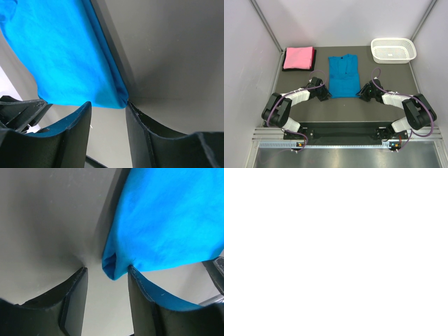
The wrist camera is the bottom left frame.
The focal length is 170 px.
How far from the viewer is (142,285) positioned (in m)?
0.101

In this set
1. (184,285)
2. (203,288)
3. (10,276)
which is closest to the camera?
(10,276)

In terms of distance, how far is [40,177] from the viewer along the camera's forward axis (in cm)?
9.1

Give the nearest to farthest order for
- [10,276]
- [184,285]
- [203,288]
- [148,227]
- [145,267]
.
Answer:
[10,276]
[148,227]
[145,267]
[184,285]
[203,288]

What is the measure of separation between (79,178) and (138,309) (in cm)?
8.7

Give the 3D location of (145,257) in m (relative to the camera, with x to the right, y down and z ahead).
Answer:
(0.033, 0.005, 0.165)

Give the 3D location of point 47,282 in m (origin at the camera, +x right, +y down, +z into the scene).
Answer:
(-0.053, 0.025, 0.136)

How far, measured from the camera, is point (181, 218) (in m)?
0.169

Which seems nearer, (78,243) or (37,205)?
(37,205)

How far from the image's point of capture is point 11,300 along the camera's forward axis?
12.5 centimetres

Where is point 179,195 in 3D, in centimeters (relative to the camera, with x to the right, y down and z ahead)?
(5.9, -5.0, 14.8)

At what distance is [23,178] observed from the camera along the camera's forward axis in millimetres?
86

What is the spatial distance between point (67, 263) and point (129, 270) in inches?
2.02

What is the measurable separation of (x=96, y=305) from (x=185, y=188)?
153 millimetres

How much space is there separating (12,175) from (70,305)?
2.87 inches

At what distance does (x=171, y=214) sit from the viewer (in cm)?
15.7

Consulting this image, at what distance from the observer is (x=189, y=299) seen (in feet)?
1.394

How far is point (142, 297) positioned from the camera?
0.087 m

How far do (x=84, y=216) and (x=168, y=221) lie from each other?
0.083 metres

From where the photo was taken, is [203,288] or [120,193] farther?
[203,288]

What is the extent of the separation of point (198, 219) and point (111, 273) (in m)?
0.116

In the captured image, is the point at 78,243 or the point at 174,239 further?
the point at 174,239

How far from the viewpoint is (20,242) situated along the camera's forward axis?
0.104m
